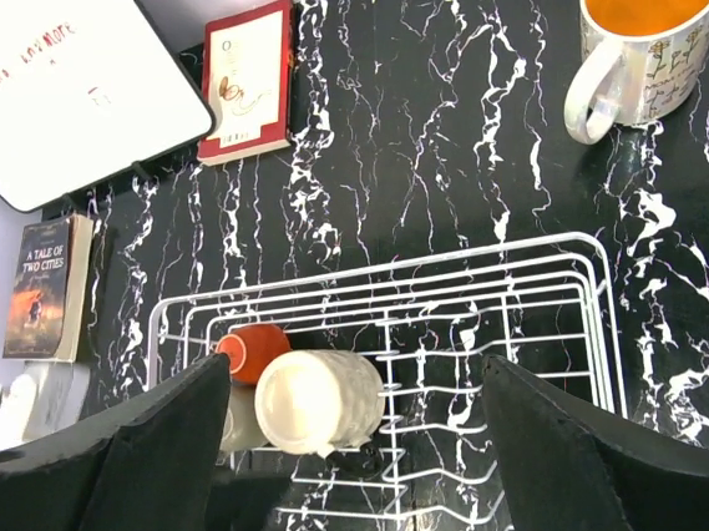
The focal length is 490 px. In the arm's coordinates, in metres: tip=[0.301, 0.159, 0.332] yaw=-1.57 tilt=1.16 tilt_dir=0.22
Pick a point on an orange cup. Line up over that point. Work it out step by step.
Orange cup: at (251, 345)
Where the gripper would land: (521, 402)
Offset right in the picture ≈ -0.229 m
Offset up in the picture ≈ 0.055 m
Picture right, in the arm's axes = (cos(yaw), sin(yaw)) = (cos(-1.57), sin(-1.57)) = (0.001, -1.000)
Picture up, in the arm's axes = (-sin(yaw), cos(yaw)) = (1.000, 0.001)
Move = offset right × picture right + offset up × picture up = -0.229 × (0.001, -1.000) + 0.055 × (1.000, 0.001) = (0.055, 0.229) m
Target = tip + move = (0.301, 0.159) + (0.055, 0.229) = (0.356, 0.388) m
Length of the move = √(0.055² + 0.229²) = 0.236 m
Lined up before moving (within 0.02 m)? 0.236 ≥ 0.02, so no
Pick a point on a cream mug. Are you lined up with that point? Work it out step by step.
Cream mug: at (633, 80)
Where the gripper would land: (521, 402)
Offset right in the picture ≈ 0.113 m
Offset up in the picture ≈ 0.229 m
Picture right, in the arm's axes = (cos(yaw), sin(yaw)) = (cos(-1.57), sin(-1.57)) = (0.001, -1.000)
Picture up, in the arm's axes = (-sin(yaw), cos(yaw)) = (1.000, 0.001)
Move = offset right × picture right + offset up × picture up = 0.113 × (0.001, -1.000) + 0.229 × (1.000, 0.001) = (0.229, -0.113) m
Target = tip + move = (0.301, 0.159) + (0.229, -0.113) = (0.530, 0.046) m
Length of the move = √(0.229² + (-0.113)²) = 0.255 m
Lined up (within 0.02 m)? 0.255 ≥ 0.02, so no
